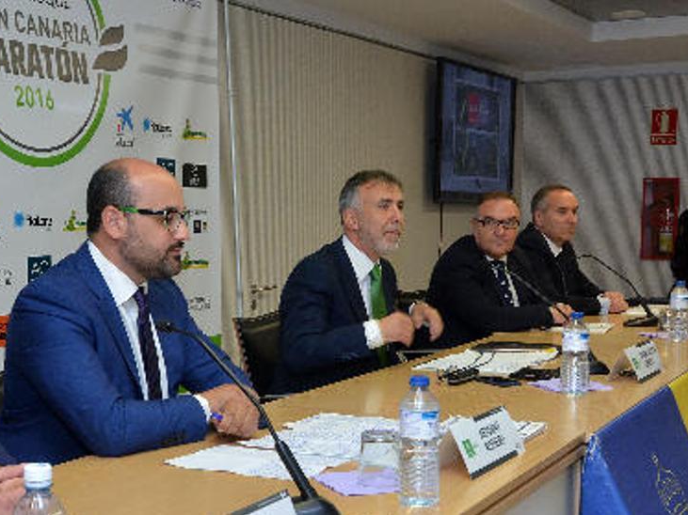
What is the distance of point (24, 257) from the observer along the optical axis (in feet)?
11.8

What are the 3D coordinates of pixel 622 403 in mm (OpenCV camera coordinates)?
(640, 338, 2515)

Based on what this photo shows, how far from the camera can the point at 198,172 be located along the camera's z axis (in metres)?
4.52

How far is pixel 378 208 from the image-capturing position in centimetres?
334

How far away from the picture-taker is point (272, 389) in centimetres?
311

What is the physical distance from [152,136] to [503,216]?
142 centimetres

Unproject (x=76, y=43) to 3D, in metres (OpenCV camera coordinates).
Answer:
(-0.98, -0.79, 3.81)

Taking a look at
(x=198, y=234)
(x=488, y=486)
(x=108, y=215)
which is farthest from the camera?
(x=198, y=234)

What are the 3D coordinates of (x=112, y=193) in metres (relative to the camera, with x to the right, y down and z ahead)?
(-0.49, -0.14, 2.22)

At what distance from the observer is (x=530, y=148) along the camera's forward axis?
27.9 ft

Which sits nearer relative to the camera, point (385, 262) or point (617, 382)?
point (617, 382)

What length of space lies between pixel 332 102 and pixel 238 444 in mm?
4024

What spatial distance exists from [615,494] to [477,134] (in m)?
5.45

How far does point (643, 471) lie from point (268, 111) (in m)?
3.38

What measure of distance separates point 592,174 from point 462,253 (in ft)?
14.8

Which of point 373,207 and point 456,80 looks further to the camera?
point 456,80

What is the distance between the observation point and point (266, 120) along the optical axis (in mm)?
5214

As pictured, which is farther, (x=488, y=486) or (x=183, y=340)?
(x=183, y=340)

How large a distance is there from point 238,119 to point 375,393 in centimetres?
266

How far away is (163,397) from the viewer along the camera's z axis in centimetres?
221

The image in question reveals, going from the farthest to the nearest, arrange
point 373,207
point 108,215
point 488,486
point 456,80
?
point 456,80, point 373,207, point 108,215, point 488,486

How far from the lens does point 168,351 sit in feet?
7.42

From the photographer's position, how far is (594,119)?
830 cm
